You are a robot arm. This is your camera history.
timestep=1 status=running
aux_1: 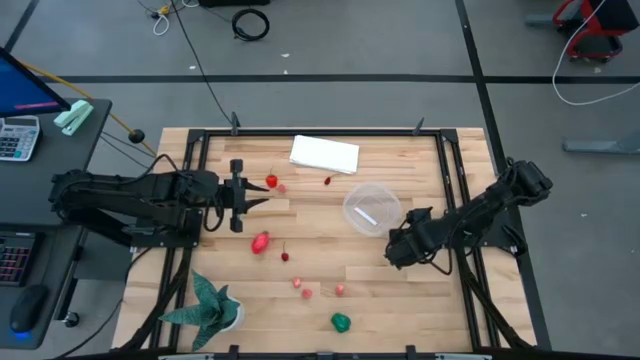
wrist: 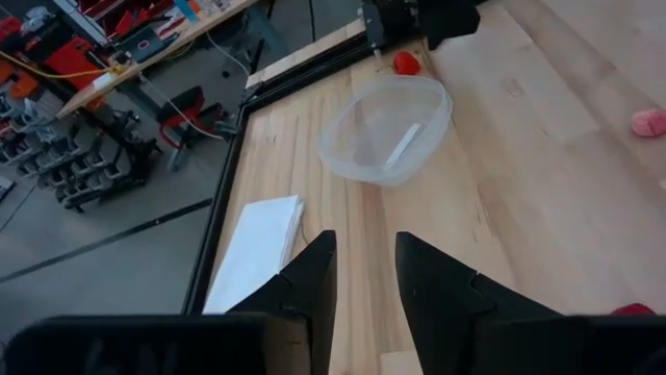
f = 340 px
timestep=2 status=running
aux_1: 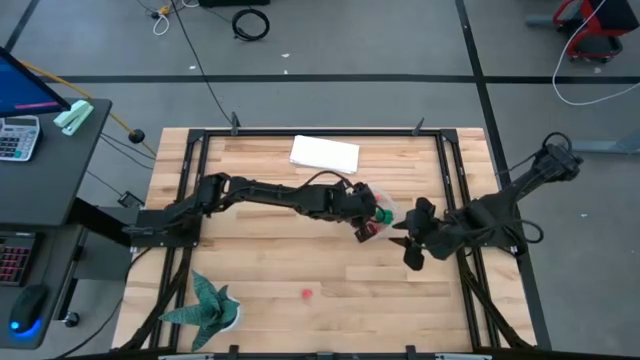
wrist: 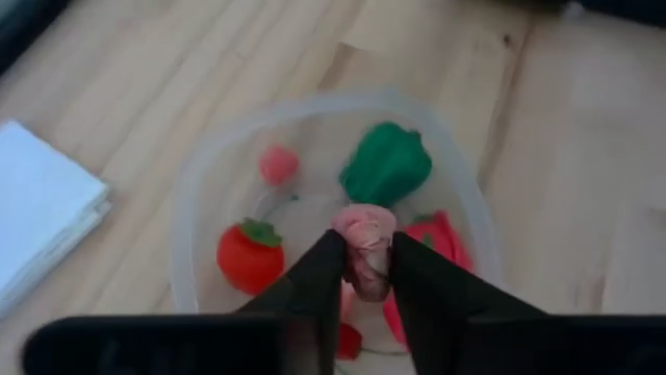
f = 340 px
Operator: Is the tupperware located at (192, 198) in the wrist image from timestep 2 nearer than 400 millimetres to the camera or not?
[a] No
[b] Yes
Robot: [b] Yes
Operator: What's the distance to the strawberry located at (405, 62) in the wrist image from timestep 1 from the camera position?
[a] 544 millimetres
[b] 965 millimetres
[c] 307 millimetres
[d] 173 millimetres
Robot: [a] 544 millimetres
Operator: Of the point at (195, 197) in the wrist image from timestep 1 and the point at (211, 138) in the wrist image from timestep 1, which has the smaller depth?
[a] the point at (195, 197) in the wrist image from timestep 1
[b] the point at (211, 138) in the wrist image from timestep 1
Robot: [a] the point at (195, 197) in the wrist image from timestep 1
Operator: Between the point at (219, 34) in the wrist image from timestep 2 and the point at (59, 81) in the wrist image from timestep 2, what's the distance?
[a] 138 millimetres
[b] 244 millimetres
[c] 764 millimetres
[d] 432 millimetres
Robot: [a] 138 millimetres
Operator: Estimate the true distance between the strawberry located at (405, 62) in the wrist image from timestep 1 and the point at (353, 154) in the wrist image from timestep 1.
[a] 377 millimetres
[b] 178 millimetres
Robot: [b] 178 millimetres
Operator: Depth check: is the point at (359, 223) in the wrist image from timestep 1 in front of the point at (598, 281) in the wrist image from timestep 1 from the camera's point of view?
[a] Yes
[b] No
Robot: [b] No
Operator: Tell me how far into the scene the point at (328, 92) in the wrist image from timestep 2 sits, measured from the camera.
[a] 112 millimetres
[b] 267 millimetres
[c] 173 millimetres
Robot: [b] 267 millimetres
